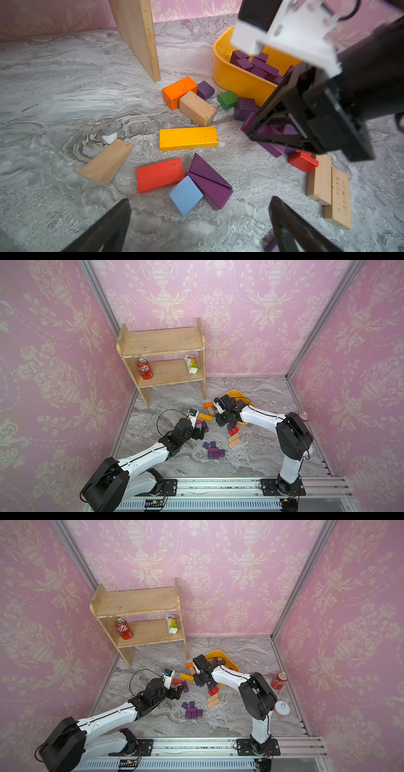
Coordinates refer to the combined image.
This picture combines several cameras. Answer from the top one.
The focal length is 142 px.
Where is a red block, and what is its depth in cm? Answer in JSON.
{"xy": [159, 174], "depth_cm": 18.8}
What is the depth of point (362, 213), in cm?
20.6
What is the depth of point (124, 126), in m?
0.234
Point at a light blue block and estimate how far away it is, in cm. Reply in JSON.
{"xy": [185, 195], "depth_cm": 16.5}
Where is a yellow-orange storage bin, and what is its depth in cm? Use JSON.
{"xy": [236, 81], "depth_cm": 26.3}
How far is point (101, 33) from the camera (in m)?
0.359
